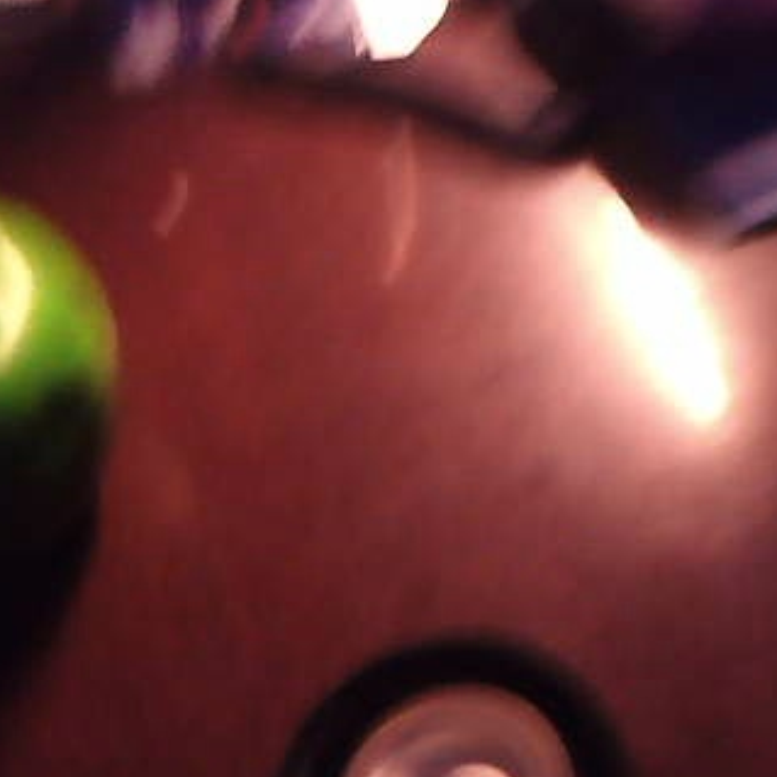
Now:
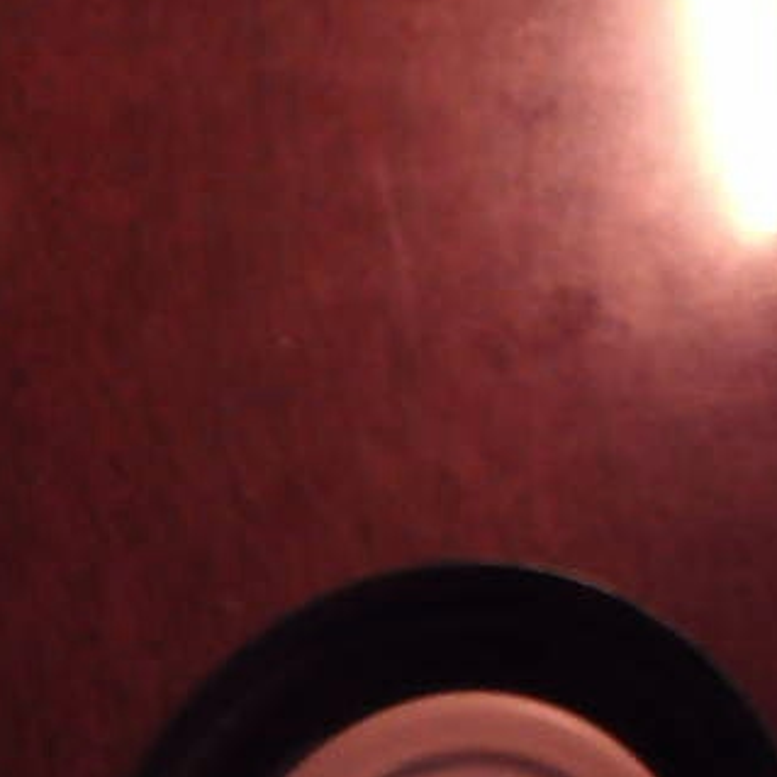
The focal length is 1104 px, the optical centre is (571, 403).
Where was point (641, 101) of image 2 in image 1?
[546, 347]
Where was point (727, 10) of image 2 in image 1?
[584, 286]
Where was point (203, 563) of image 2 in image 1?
[363, 642]
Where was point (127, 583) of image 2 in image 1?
[325, 660]
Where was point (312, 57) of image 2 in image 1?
[358, 366]
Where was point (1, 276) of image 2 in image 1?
[220, 519]
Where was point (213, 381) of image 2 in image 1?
[345, 548]
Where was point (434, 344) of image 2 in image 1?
[460, 502]
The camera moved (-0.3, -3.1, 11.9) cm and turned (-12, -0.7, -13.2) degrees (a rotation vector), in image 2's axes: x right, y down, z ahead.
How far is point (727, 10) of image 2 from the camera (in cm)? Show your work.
Match in image 1: (584, 286)
Lens distortion: small
Corrected for the turn = (584, 286) rotated by (12, 0.7, 13.2) degrees = (653, 53)
Parallax in x = 653 - 727 = -74 px
Pixels from centre = 653 - 571 = 82 px
Depth = (focal length * move right - pixels from centre * move ahead) / parallax = (1104 * (-0.3) - 82 * 11.9) / (-74) = (-331.2 - 975.8) / (-74) = -1307 / (-74) = 17.7 cm
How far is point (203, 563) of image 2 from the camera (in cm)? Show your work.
Match in image 1: (363, 642)
Lens distortion: small
Corrected for the turn = (363, 642) rotated by (12, 0.7, 13.2) degrees = (359, 358)
Parallax in y = 358 - 563 = -205 px
Pixels from centre = 358 - 403 = -45 px
Depth = (focal length * move down - pixels from centre * move ahead) / parallax = (1104 * (-3.1) - (-45) * 11.9) / (-205) = (-3422.4 - (-535.5)) / (-205) = -2886.9 / (-205) = 14.1 cm
